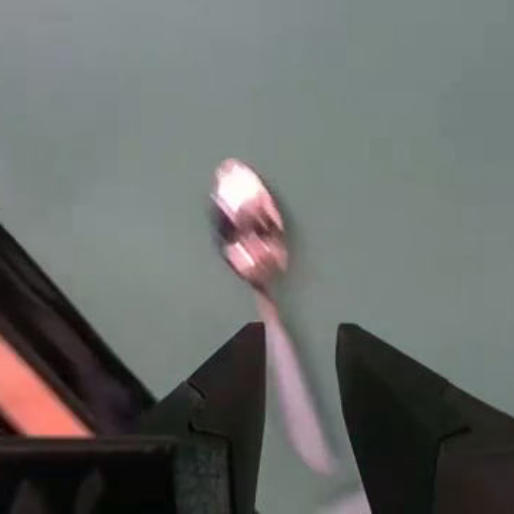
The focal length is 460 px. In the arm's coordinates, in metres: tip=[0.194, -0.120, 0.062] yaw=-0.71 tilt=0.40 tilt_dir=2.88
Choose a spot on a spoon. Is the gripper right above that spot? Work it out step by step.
Spoon: at (247, 216)
Spot straight below the gripper: (361, 217)
Offset right in the picture ~ -0.046 m
Offset up in the picture ~ -0.006 m
Picture right, in the arm's axes = (cos(yaw), sin(yaw)) = (cos(-0.71), sin(-0.71)) = (0.758, -0.652)
Picture up, in the arm's axes = (-sin(yaw), cos(yaw)) = (0.652, 0.758)
Move = offset right * picture right + offset up * picture up = -0.046 * (0.758, -0.652) + (-0.006) * (0.652, 0.758) = (-0.039, 0.025) m
Target = tip + move = (0.194, -0.120) + (-0.039, 0.025) = (0.155, -0.095) m
Length of the move = sqrt((-0.039)**2 + 0.025**2) = 0.046 m
Lined up (within 0.02 m)? 0.046 >= 0.02, so no
